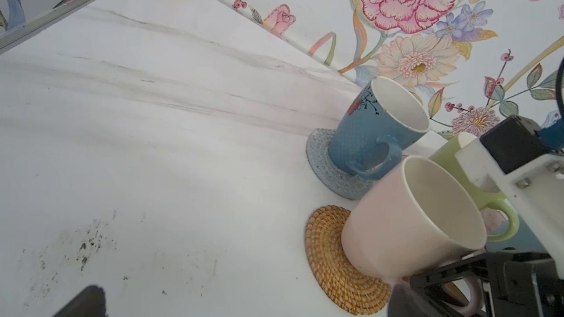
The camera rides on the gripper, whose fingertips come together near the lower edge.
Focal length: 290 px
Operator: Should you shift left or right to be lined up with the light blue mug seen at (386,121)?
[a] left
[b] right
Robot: [b]
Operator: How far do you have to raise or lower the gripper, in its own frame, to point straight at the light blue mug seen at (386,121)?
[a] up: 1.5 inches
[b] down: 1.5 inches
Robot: [b]
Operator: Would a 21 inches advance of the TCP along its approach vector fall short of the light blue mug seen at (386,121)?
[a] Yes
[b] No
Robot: [b]
